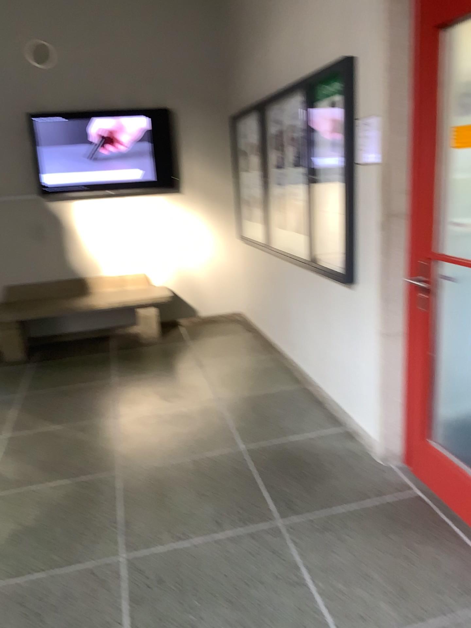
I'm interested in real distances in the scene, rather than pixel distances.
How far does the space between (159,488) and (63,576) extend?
2.09 feet

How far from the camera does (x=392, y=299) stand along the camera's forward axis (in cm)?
250

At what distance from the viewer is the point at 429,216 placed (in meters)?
2.19

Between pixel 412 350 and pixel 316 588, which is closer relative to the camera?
pixel 316 588

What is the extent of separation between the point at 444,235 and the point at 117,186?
3498 mm

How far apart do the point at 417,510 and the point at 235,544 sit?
83cm

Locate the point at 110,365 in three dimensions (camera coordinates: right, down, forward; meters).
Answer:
(-1.06, 0.45, 4.43)

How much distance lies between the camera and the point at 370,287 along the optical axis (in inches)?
106

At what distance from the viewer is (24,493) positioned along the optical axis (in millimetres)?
2664

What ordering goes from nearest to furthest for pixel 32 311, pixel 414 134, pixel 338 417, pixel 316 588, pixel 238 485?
pixel 316 588 < pixel 414 134 < pixel 238 485 < pixel 338 417 < pixel 32 311

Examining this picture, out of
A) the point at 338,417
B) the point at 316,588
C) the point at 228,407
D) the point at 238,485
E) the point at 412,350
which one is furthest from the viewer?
the point at 228,407

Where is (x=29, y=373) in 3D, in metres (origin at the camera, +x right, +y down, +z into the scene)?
(-1.73, 0.51, 4.39)

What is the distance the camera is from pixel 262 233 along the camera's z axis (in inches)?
174

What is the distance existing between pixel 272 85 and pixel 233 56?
1439 mm

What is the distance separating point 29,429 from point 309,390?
73.9 inches

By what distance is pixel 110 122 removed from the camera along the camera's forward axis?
480 centimetres

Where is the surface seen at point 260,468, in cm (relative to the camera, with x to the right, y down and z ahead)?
(12, 82, 274)

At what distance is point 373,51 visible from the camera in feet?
7.87

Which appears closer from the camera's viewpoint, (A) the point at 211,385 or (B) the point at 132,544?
(B) the point at 132,544

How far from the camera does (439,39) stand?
2102mm

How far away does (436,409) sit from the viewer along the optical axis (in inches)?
93.7

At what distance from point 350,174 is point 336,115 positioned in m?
0.35

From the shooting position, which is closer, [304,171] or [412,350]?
[412,350]
